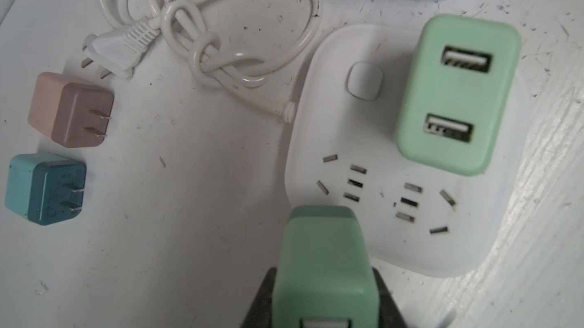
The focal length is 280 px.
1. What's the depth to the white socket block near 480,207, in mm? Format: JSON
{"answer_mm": 114}
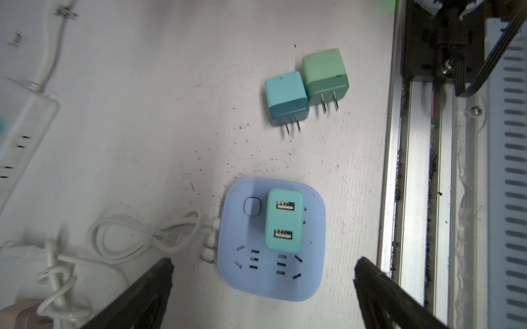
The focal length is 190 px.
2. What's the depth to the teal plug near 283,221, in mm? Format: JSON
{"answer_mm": 128}
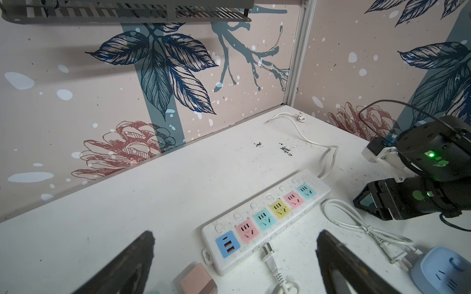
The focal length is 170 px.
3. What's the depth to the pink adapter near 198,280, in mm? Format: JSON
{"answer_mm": 253}
